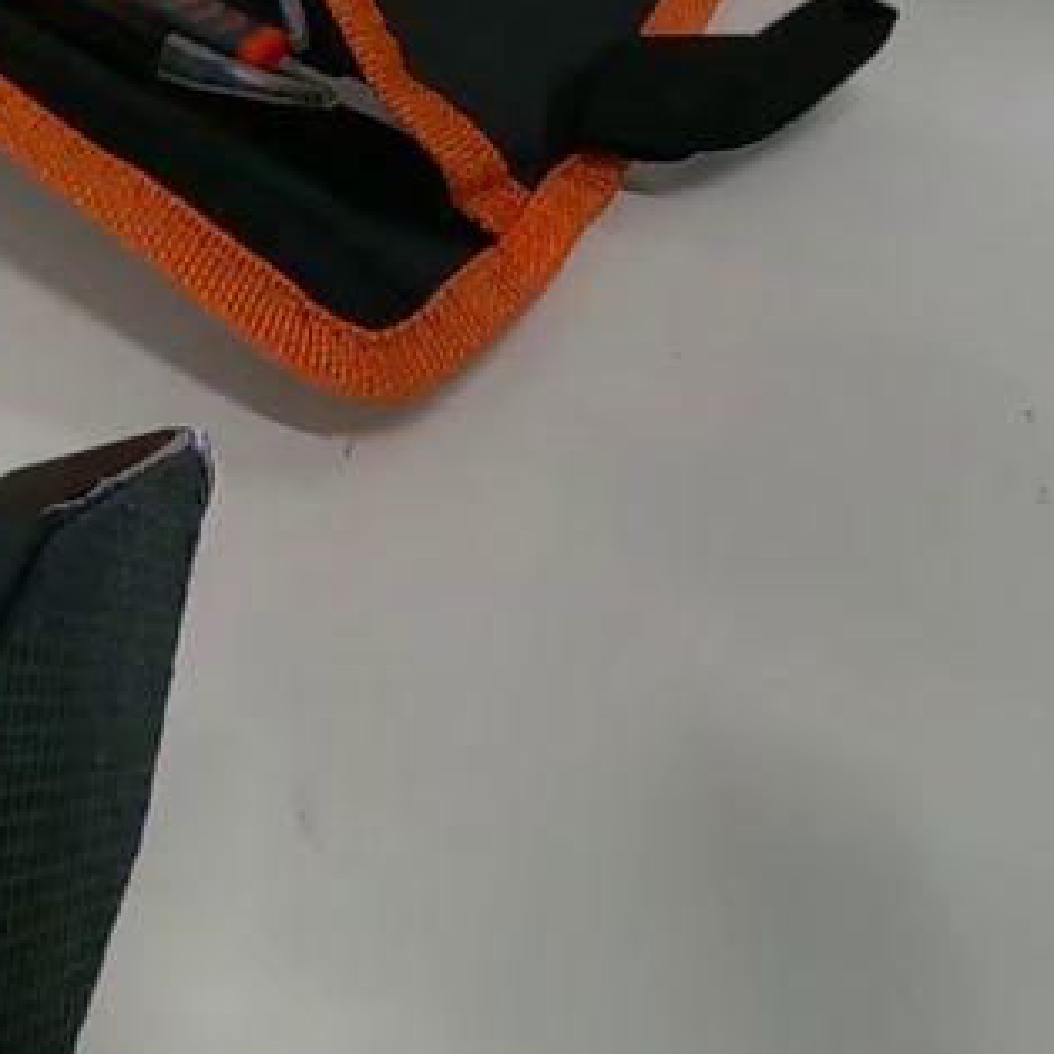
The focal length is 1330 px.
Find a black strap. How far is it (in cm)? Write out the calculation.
Position in the image: (669, 99)
Endpoints: (558, 125), (880, 45)
Size in pixels = √((880 - 558)² + (125 - 45)²) = 332 px
Physical size ≈ 5.2 cm
Depth = focal length × physical size / size in pixels = 1330 × 5.2 / 332 = 20.8 cm
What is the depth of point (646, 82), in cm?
19.3
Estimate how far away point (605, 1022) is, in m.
0.129
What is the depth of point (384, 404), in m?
0.174
